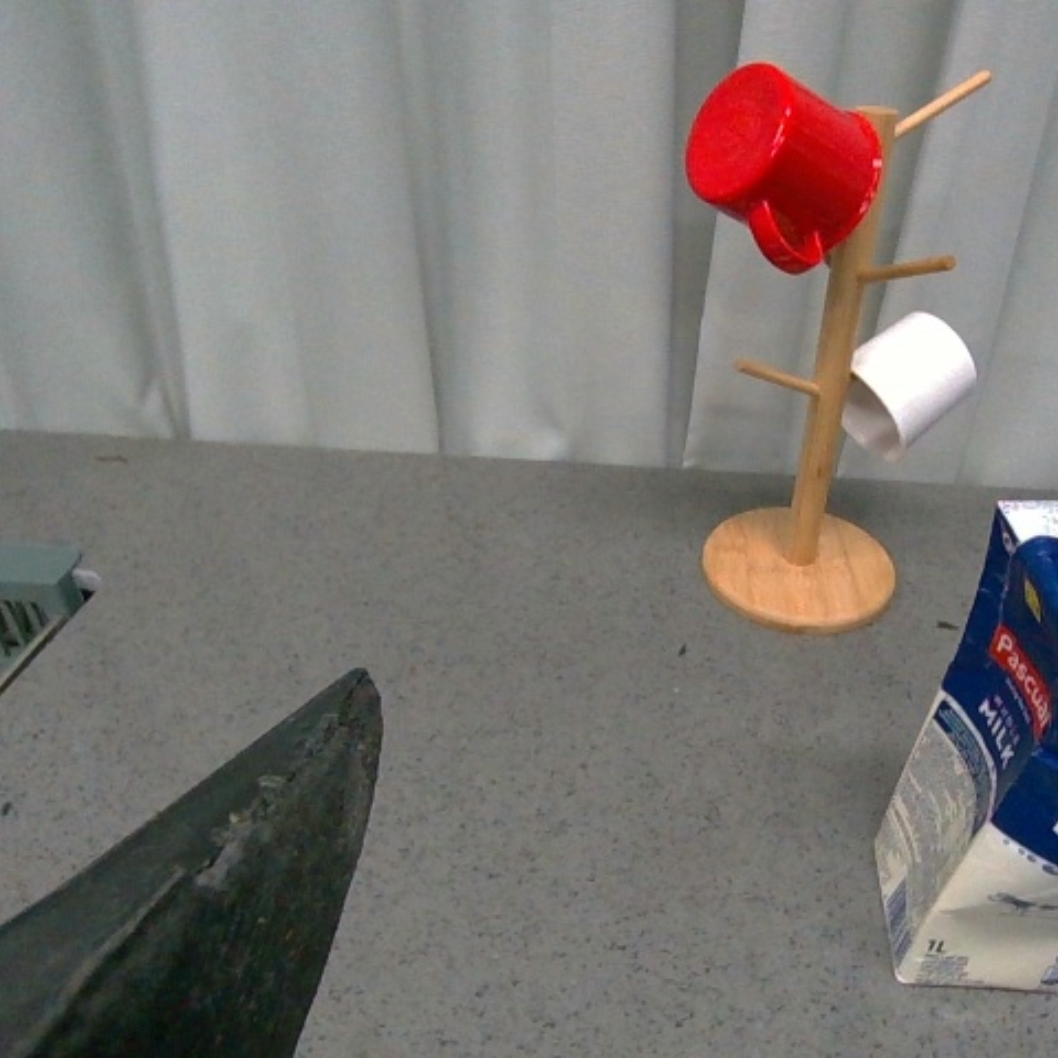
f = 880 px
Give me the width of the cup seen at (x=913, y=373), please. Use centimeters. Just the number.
6.2
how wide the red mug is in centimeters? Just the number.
9.2
